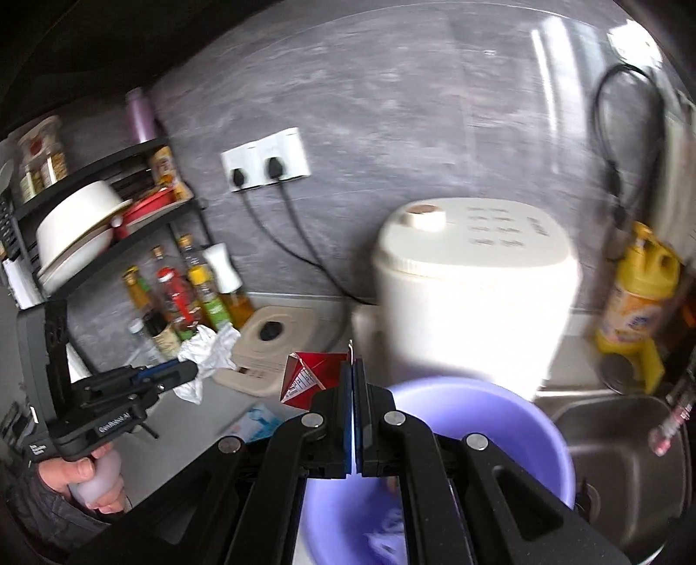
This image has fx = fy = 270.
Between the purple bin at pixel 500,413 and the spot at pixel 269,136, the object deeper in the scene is the spot at pixel 269,136.
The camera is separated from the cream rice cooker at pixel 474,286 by 18 cm.
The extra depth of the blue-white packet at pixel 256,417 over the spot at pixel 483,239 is 16 cm.
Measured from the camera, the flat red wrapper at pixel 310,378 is 14 cm away.
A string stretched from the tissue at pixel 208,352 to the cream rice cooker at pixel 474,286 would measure 21 cm.
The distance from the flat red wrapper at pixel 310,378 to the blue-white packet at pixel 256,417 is 30 cm.
